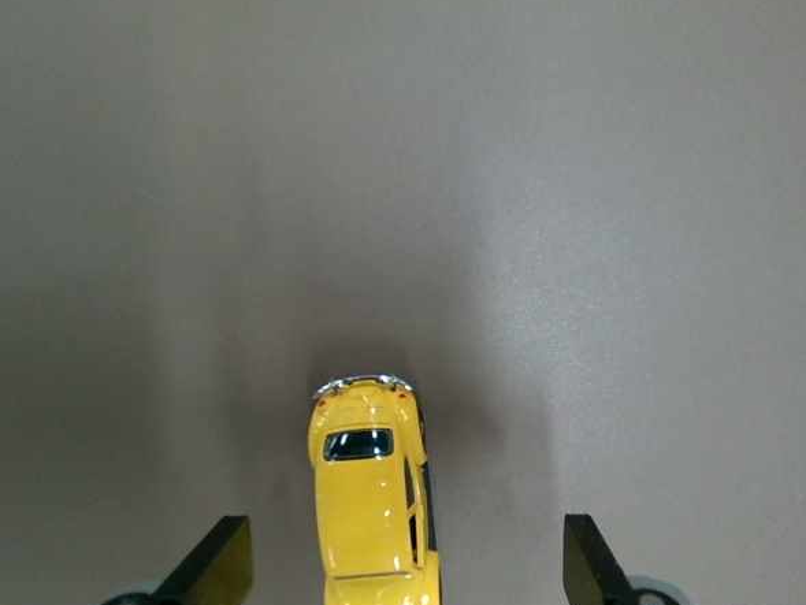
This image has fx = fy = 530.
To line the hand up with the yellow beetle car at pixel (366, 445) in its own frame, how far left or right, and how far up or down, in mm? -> left 14 millimeters and up 23 millimeters
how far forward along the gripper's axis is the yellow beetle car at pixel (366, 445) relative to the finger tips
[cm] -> about 0.9 centimeters
